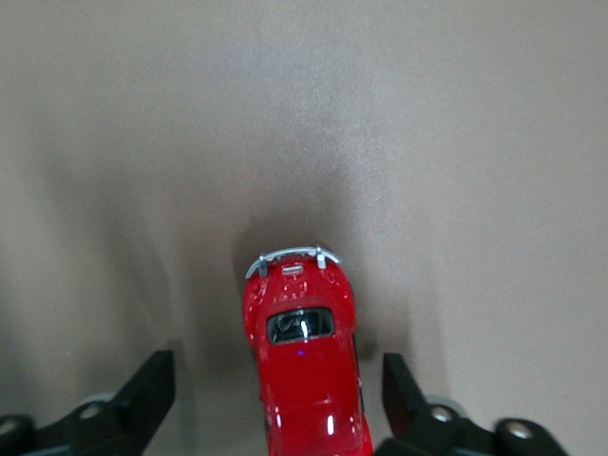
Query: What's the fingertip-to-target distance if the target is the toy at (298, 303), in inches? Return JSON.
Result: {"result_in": 1.8}
